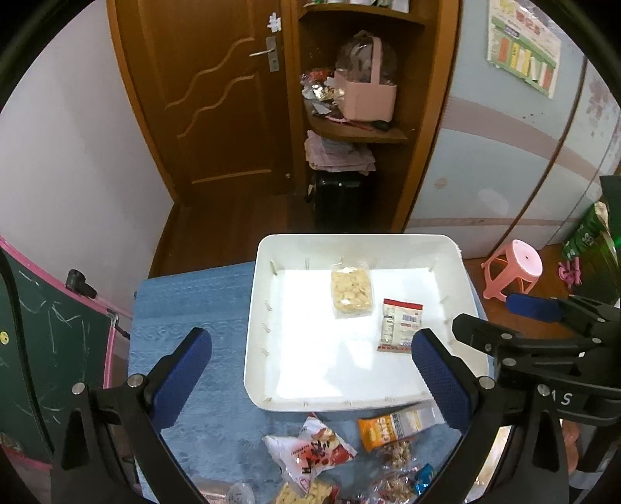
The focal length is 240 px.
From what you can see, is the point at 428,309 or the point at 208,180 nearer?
the point at 428,309

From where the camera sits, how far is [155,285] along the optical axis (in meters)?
0.405

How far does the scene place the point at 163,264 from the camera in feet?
4.074

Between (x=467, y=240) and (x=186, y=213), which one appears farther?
(x=186, y=213)

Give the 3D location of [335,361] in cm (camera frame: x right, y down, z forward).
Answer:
(3.9, 14.5, 33.1)

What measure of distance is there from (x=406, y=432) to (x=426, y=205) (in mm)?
811

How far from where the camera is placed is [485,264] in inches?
44.52

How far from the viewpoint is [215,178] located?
53.26 inches

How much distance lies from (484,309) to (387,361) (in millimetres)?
1119

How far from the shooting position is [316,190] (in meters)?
1.042

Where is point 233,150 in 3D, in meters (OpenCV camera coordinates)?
(-0.429, -0.646, 1.212)

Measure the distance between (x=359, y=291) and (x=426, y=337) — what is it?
0.272 m

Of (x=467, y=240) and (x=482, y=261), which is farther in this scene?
(x=482, y=261)

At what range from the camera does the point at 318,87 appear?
80.0 cm

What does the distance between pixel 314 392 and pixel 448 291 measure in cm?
26.7

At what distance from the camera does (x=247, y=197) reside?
4.943 ft

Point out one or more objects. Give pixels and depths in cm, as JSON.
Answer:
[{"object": "blue cloth", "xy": [186, 310], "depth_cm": 37.8}, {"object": "white tray", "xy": [254, 330], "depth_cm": 29.5}, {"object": "red-edged white packet", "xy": [399, 325], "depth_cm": 34.2}]

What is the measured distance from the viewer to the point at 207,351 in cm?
9.7
